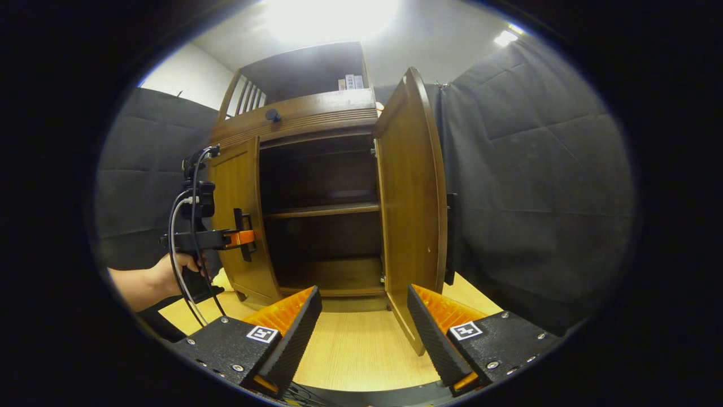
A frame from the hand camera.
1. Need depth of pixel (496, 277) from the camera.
It's 0.588 m away.
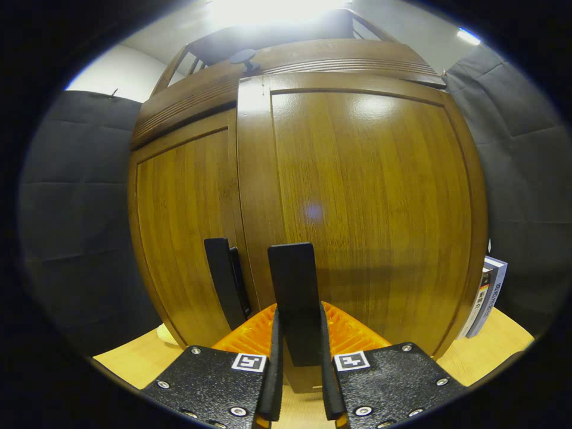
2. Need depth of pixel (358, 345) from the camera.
It's 0.062 m away.
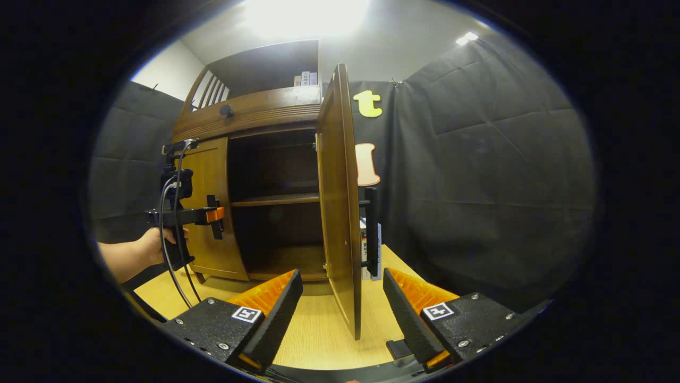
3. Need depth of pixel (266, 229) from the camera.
It's 0.718 m away.
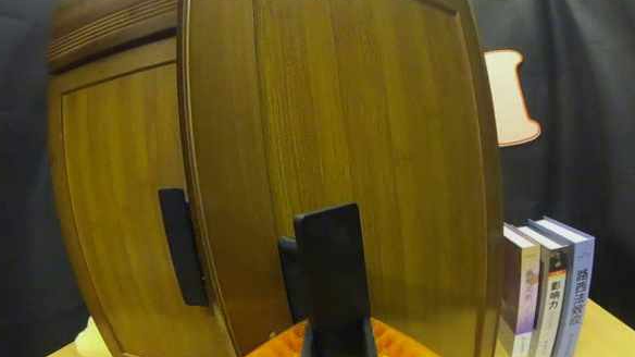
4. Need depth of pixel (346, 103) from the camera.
It's 0.191 m away.
